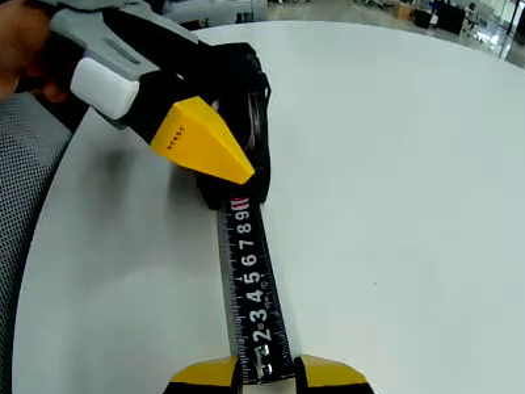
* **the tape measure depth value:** 0.117 m
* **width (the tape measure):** 0.024 m
